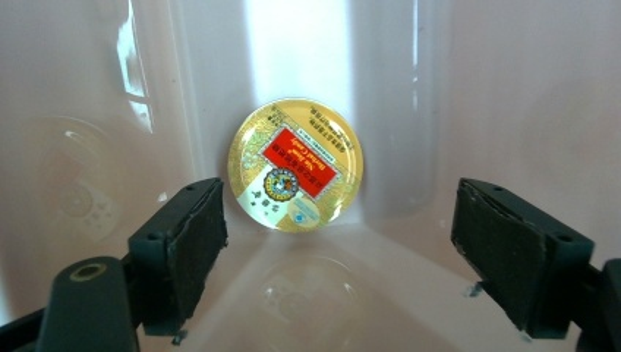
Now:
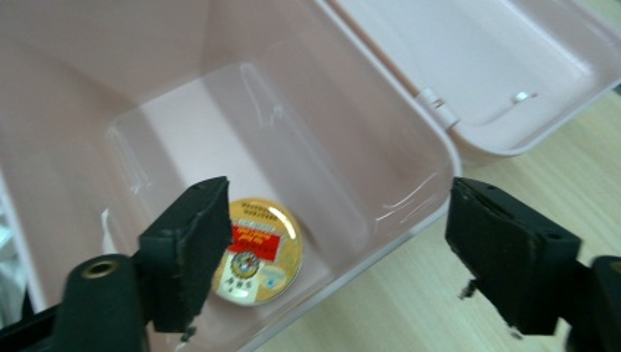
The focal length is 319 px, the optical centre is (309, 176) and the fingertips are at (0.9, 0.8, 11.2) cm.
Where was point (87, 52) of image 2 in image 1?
out of view
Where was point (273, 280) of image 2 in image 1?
[303, 216]
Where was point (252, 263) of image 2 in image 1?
[290, 187]
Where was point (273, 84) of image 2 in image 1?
out of view
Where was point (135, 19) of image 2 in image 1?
out of view
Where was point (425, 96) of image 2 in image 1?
out of view
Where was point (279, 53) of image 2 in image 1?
out of view
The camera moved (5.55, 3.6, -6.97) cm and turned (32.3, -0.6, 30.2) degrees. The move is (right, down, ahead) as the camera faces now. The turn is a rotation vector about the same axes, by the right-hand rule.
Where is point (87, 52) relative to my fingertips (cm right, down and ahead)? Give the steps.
Match in image 1: out of view, so can't triangulate
Depth ≈ 20.8 cm
Right of the camera ≈ -14.7 cm
Down from the camera ≈ -8.2 cm
From the fingertips = (right, down, depth) − fingertips = (-14.7, -8.2, 20.8) − (0.9, 0.8, 11.2) = (-15.6, -9.0, 9.6) cm
Between the fingers? no
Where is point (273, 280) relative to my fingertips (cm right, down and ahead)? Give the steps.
Match in image 1: (303, 216)
Lens distortion: small
Corrected for the turn = (303, 216) rotated by (-32.3, 0.6, -30.2) degrees = (388, 423)
Parallax in y = 423 − 280 = 143 px
Pixels from centre = 423 − 176 = 247 px
Depth = (focal length × move down − pixels from centre × move ahead) ÷ parallax = (319 × 3.6 − 247 × (-6.97)) ÷ 143 = (1148.4 − (-1721.59)) ÷ 143 = 2869.99 ÷ 143 = 20.1 cm
Right of the camera = (x − centre x) × depth ÷ focal length = (273 − 309) × 20.1 ÷ 319 = -2.3 cm
Down from the camera = (y − centre y) × depth ÷ focal length = (280 − 176) × 20.1 ÷ 319 = 6.6 cm
From the fingertips = (right, down, depth) − fingertips = (-2.3, 6.6, 20.1) − (0.9, 0.8, 11.2) = (-3.2, 5.8, 8.9) cm
Between the fingers? no
